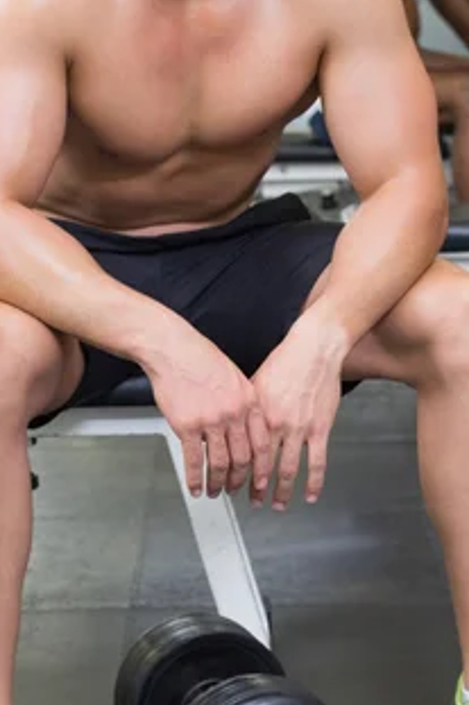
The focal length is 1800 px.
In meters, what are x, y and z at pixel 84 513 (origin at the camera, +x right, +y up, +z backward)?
(-0.22, -0.24, -2.69)

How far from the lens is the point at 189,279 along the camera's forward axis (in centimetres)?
179

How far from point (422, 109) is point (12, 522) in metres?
0.54

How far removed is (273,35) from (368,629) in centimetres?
76

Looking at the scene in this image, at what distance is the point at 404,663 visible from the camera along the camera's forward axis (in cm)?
201

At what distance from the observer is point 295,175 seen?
375cm

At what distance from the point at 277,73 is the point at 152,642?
1.81 feet

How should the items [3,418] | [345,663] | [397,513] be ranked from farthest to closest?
[397,513], [345,663], [3,418]

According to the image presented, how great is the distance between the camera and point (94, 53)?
1.67 meters

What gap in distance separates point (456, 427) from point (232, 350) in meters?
0.26

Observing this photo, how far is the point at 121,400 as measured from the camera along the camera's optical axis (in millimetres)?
1807

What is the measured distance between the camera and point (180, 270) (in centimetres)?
180

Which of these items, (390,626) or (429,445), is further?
(390,626)

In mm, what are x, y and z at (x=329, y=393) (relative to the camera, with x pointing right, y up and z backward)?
(83, -36, -1571)

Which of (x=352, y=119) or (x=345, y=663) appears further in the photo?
(x=345, y=663)

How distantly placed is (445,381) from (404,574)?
0.75 meters

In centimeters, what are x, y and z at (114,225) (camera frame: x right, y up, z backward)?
(-12, 13, -185)

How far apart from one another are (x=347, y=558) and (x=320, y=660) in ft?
1.28

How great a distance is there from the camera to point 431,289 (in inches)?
64.2

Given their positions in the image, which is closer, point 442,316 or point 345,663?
point 442,316

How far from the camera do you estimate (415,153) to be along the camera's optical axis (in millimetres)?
1687

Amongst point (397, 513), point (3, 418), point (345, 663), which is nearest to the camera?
point (3, 418)

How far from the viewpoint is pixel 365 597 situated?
2.25 meters
